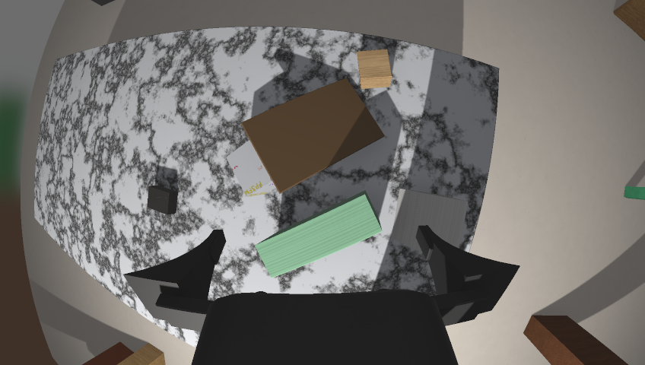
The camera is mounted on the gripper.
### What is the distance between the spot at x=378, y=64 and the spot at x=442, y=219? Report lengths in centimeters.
19.1

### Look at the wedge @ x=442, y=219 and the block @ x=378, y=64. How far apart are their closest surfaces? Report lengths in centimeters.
13.3

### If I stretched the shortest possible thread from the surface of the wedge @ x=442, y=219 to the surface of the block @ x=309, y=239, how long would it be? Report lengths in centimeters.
2.0

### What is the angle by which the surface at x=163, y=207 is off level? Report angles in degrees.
2

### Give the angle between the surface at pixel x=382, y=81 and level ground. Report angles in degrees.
90

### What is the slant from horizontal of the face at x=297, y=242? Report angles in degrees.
0

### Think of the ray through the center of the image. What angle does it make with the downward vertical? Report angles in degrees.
10

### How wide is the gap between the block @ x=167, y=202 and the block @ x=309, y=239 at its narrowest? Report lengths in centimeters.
18.1

